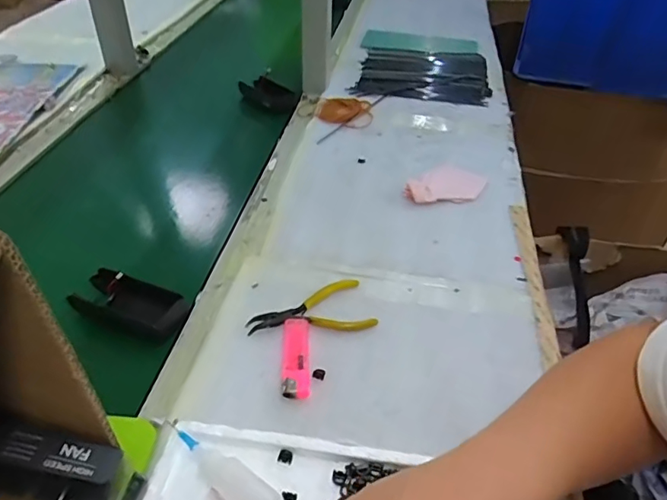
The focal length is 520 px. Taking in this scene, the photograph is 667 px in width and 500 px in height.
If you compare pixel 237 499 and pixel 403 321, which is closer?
pixel 237 499

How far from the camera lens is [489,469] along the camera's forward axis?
277mm

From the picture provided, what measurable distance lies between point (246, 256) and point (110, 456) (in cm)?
26.5

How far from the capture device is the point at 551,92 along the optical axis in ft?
3.545

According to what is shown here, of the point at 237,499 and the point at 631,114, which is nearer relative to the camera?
the point at 237,499

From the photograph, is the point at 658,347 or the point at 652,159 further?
the point at 652,159

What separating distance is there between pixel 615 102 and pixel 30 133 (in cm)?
106.4

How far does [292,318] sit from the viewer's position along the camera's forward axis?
1.569 feet

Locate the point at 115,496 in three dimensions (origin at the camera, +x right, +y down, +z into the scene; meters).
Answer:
(-0.143, 0.162, 0.342)

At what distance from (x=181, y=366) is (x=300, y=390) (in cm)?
11.1

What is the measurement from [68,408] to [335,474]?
7.00 inches

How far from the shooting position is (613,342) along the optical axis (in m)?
0.363

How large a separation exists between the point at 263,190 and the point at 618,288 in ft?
2.440

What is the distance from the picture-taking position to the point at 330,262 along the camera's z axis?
54.7cm

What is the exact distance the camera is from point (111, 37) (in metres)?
0.878

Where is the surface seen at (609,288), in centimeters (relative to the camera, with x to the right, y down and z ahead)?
(55.6, 7.8, 103.8)

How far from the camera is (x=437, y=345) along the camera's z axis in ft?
1.542

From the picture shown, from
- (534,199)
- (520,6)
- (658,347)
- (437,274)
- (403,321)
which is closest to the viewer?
(658,347)

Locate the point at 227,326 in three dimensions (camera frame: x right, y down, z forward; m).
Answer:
(-0.096, 0.070, 0.478)

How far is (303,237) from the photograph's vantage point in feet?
1.876

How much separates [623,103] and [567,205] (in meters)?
0.321

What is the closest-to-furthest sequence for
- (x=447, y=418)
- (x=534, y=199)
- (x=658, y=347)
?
(x=658, y=347)
(x=447, y=418)
(x=534, y=199)

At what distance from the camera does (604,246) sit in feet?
3.427
